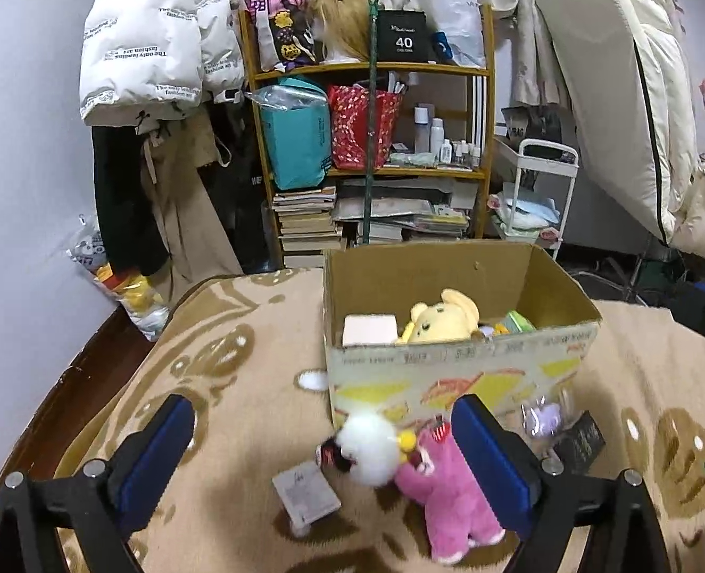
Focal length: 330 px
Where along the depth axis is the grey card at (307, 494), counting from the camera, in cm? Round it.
Its depth is about 22 cm.
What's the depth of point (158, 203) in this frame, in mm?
It's roughly 819 mm from the lens.
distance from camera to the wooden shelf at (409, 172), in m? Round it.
It's roughly 0.93 m from the lens.
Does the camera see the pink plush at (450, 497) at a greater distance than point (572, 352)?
No
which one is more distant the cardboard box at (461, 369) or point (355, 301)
Point (355, 301) lies farther out.
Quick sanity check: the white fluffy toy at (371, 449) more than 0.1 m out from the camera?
Yes
